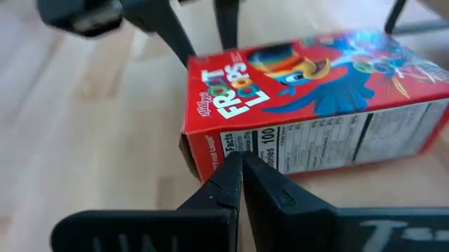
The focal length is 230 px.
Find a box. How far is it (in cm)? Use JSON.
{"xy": [327, 101], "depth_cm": 10.0}
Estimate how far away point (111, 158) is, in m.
0.157
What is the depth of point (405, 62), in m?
0.111
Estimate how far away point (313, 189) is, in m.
0.130
